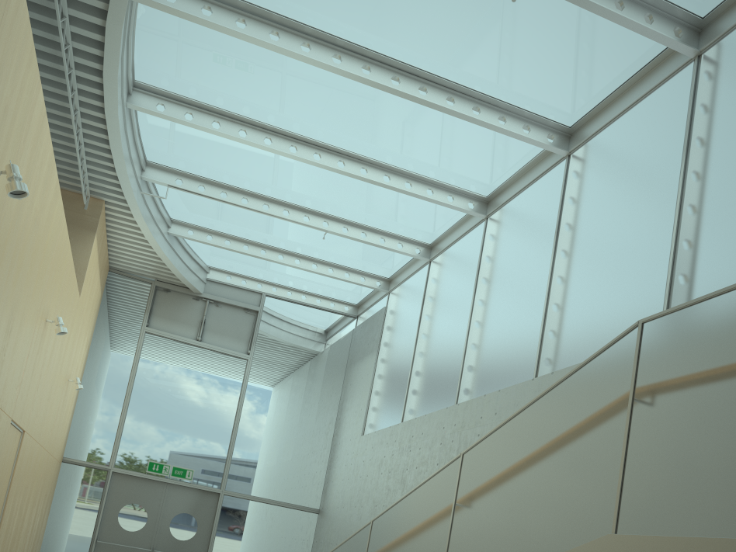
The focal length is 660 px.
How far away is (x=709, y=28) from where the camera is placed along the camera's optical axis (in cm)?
622

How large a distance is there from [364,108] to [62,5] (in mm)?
2989

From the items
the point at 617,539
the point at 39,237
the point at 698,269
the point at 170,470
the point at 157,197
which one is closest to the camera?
the point at 617,539

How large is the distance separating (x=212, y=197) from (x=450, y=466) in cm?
651

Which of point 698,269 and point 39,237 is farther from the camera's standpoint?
point 39,237

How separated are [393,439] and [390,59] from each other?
5.09 metres

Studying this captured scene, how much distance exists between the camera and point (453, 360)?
8.78 metres

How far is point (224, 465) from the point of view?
1186 cm

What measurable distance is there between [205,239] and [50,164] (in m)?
5.62

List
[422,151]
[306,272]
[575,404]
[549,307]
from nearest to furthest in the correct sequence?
[575,404]
[549,307]
[422,151]
[306,272]

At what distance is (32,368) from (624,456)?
5.82 m

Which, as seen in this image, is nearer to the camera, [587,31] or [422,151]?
[587,31]

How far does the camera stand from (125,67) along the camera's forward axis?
7.46 meters

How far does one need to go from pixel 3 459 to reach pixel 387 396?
5.98 m

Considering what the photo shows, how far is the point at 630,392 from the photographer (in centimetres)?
301

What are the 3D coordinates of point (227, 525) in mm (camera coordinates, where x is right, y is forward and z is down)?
(-2625, 11489, 4484)

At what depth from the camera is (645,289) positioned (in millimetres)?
5688

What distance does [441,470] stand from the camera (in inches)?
177

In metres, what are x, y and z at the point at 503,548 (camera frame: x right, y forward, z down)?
(0.77, 3.46, 1.49)

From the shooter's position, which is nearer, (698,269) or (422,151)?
(698,269)

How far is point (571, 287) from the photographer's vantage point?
6.75 metres

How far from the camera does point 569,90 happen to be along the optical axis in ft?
23.7

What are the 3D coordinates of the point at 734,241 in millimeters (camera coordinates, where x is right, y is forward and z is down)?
(2612, 4986, -224)
